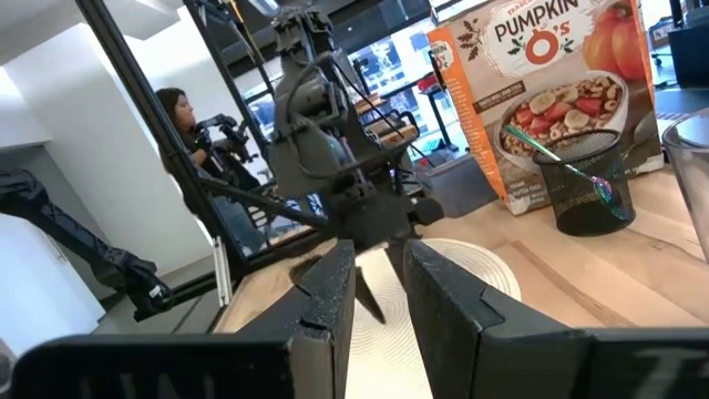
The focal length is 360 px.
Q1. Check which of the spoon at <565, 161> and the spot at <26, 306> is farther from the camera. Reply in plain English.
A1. It would be the spot at <26, 306>.

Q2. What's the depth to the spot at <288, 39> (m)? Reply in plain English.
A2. 0.46 m or so.

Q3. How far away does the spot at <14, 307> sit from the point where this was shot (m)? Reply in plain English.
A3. Roughly 3.05 m.

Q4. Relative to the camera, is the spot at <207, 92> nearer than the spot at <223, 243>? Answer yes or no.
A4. No

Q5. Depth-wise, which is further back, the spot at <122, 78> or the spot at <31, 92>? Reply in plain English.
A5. The spot at <31, 92> is farther.

